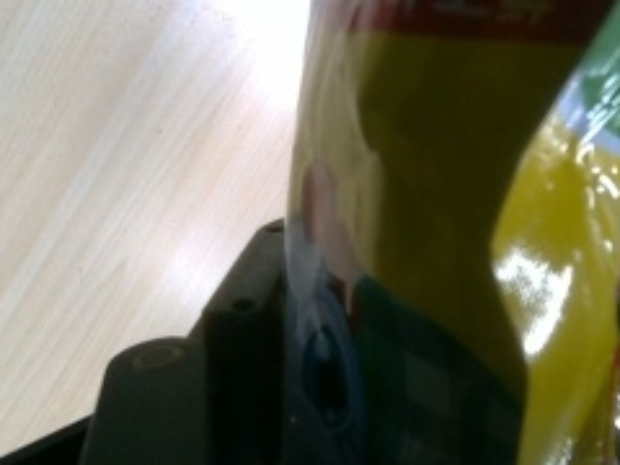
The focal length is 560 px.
Query: Is the point at (161, 251) further away from the camera than the point at (587, 76)? Reply YES or NO.
Result: YES
Query: camera to the point at (347, 257) distance pls
Result: Approximately 6.2 cm.
Query: Does the point at (272, 73) fall at a range of less than 10 cm from the camera? Reply YES or NO.
Result: NO
Query: Tell me the distance from the camera to the point at (334, 308).
Result: 6.5 cm or so.
Query: Give the 3D distance separating the point at (350, 102) and the point at (334, 120).
Result: That's roughly 0.5 cm.
